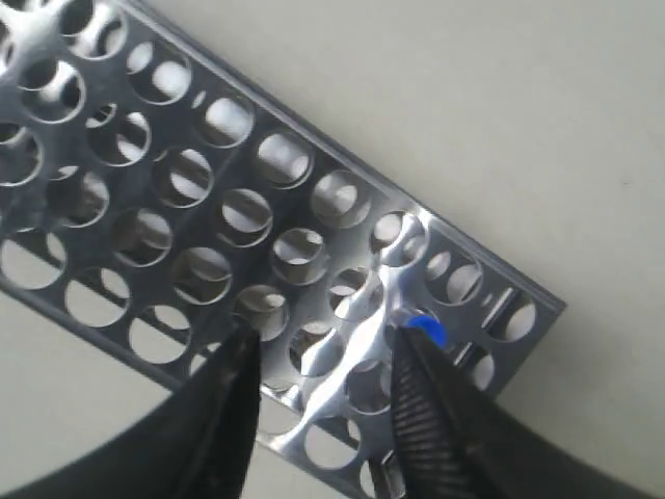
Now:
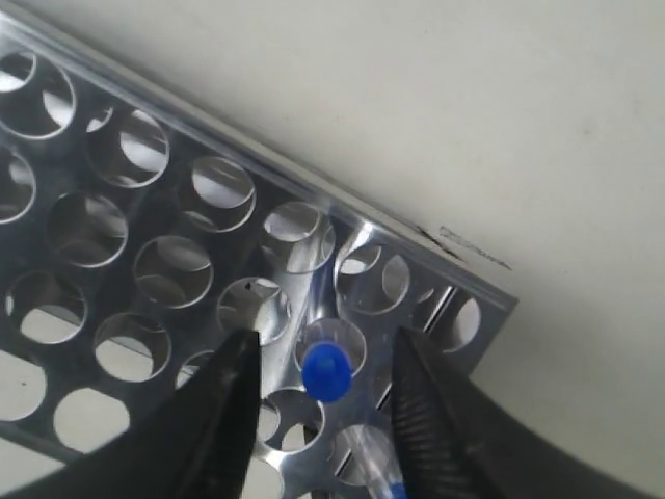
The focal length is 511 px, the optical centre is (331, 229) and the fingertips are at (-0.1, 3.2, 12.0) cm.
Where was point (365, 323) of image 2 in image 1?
[440, 311]
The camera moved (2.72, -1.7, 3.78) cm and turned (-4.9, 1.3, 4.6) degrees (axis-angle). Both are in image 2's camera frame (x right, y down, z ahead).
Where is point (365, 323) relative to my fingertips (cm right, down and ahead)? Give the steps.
In image 1: (440, 311)
Lens distortion: small
Corrected for the turn = (440, 311) rotated by (4.9, -1.3, -4.6) degrees = (431, 258)
Parallax in x = 431 - 365 = 66 px
Pixels from centre = 431 - 331 = 100 px
Depth = (focal length × move right - pixels from centre × move ahead) / parallax = (511 × 2.72 - 100 × 3.78) / 66 = (1389.92 - 378) / 66 = 1011.92 / 66 = 15.3 cm
Right of the camera = (x - centre x) × depth / focal length = (365 - 331) × 15.3 / 511 = 1.0 cm
Down from the camera = (y - centre y) × depth / focal length = (323 - 229) × 15.3 / 511 = 2.8 cm
From the fingertips = (right, down, depth) - fingertips = (1.0, 2.8, 15.3) - (-0.1, 3.2, 12.0) = (1.1, -0.4, 3.3) cm
Between the fingers? no
